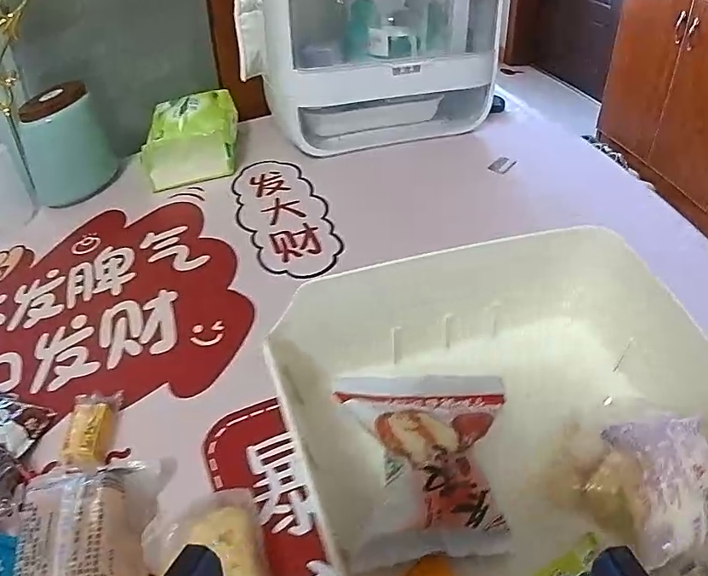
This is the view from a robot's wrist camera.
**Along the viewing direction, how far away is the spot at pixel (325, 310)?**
31.2 centimetres.

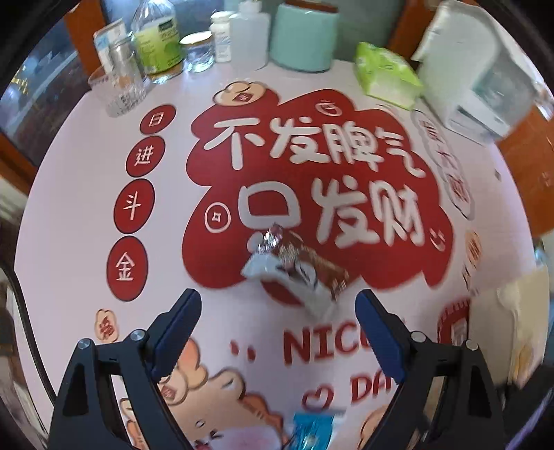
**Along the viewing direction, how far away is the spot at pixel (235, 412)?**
13.8 centimetres.

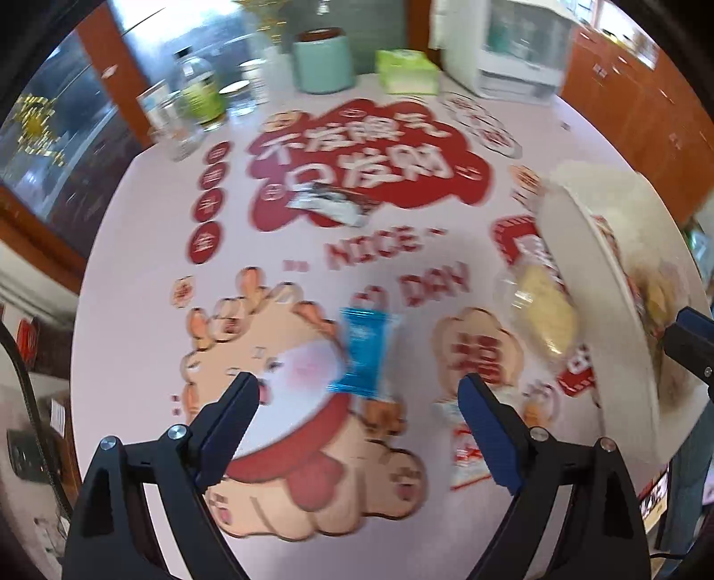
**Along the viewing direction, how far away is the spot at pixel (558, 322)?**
19.8 centimetres.

